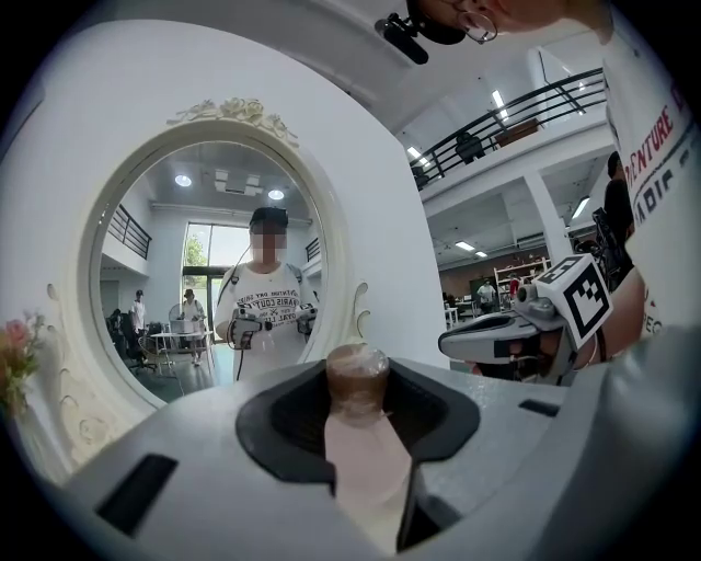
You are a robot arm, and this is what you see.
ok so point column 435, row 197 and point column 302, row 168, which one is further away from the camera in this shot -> point column 435, row 197
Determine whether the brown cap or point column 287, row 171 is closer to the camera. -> brown cap
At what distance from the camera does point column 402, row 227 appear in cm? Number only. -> 58.0
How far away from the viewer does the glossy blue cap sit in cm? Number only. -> No glossy blue cap visible.
